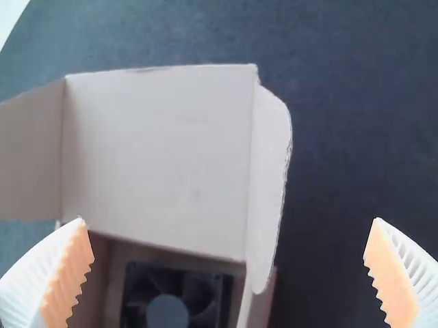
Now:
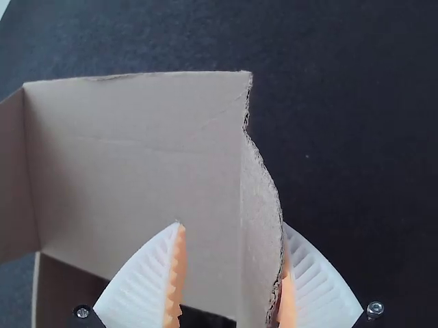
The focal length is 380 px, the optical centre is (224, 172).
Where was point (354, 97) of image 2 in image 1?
[327, 105]
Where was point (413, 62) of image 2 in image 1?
[376, 76]
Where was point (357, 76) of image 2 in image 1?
[329, 88]
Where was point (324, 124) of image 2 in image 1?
[302, 126]
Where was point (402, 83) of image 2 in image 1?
[366, 93]
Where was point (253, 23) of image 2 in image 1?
[244, 48]
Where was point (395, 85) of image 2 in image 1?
[361, 94]
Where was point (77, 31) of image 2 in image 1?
[87, 50]
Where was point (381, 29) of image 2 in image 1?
[350, 51]
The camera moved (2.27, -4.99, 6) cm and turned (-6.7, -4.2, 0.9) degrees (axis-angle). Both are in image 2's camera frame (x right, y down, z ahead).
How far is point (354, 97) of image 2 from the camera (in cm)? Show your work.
Same point in image 1: (327, 105)
Lens distortion: too large to triangulate
Estimated depth ≈ 28.3 cm
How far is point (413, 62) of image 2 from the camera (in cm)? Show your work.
Same point in image 1: (376, 76)
Lens distortion: too large to triangulate
Estimated depth ≈ 26.9 cm
